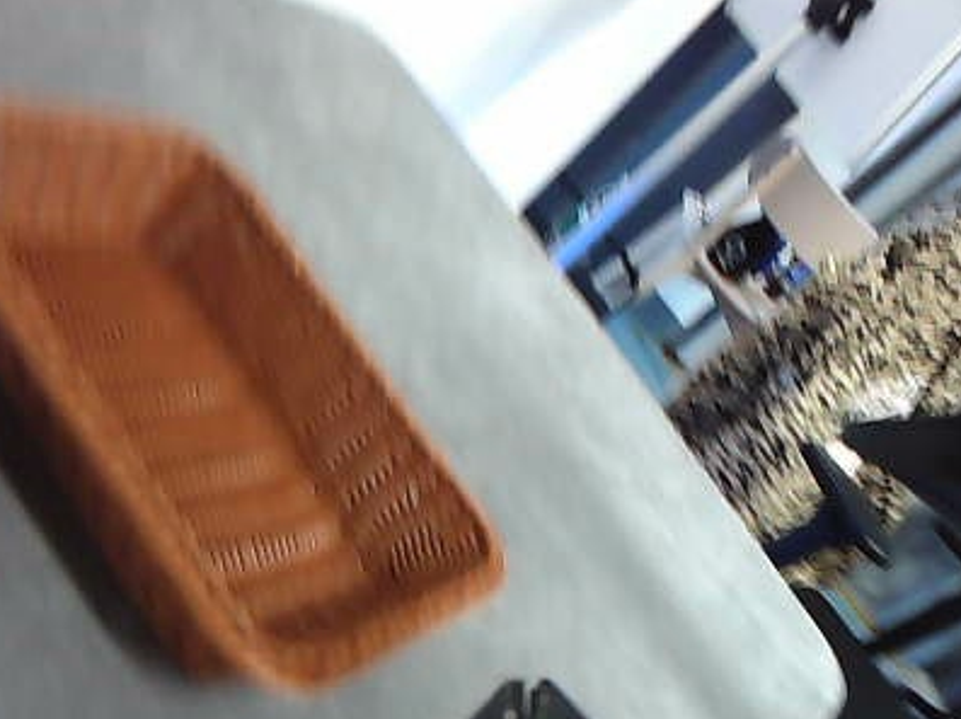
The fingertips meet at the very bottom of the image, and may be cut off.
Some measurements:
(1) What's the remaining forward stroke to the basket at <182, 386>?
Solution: approx. 40.1 cm
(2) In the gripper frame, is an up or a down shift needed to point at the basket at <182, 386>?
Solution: down
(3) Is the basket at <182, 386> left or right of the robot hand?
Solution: left
